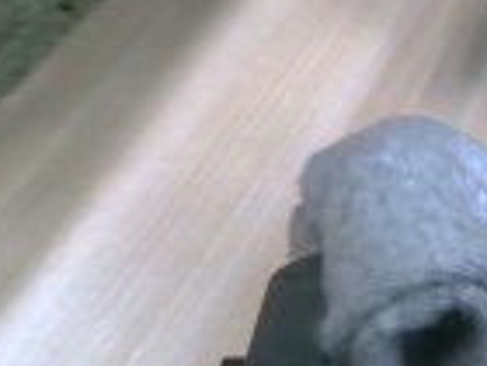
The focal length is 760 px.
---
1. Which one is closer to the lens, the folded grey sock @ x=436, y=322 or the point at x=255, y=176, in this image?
The folded grey sock @ x=436, y=322
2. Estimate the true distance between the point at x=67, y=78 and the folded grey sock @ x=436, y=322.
Around 11.9cm
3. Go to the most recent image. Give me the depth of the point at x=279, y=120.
Around 18.4cm
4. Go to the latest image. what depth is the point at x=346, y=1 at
Around 21.2cm
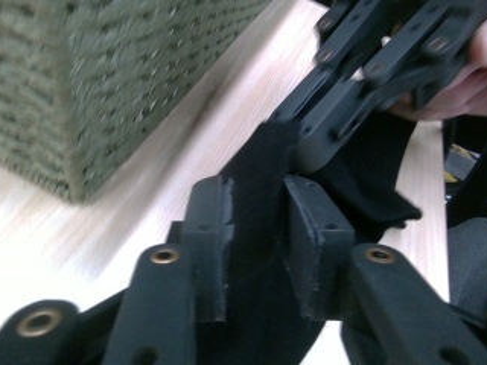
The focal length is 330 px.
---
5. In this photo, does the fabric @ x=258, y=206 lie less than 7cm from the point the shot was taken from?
No
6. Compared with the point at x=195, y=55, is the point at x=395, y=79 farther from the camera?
No
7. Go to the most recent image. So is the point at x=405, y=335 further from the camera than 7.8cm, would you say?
No
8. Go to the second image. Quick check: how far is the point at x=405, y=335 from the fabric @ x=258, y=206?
Around 5.0cm
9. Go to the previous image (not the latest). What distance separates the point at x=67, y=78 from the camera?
Around 17.4cm
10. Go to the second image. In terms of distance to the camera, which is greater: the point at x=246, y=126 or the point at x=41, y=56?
The point at x=246, y=126
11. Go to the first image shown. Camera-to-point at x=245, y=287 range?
Around 15.9cm
